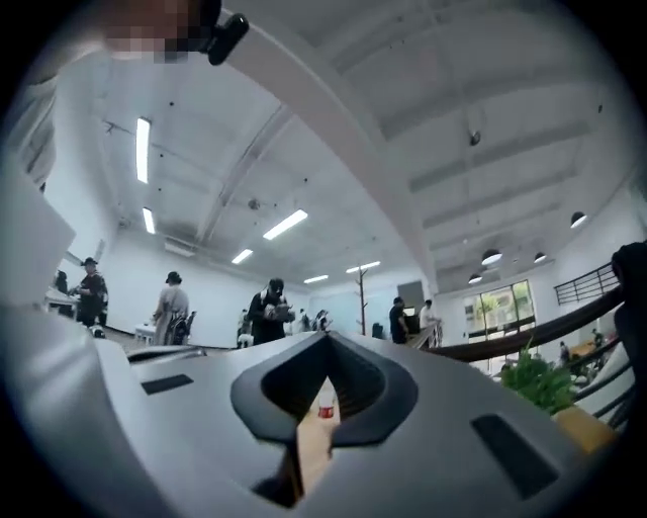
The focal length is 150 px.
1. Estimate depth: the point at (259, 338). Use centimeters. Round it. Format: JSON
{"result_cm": 178}
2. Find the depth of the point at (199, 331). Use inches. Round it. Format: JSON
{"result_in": 159}
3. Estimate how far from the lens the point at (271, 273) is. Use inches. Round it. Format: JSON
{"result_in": 274}
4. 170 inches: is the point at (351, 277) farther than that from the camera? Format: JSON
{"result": true}
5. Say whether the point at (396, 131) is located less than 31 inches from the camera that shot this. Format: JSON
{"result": false}
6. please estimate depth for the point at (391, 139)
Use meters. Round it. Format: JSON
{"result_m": 1.91}
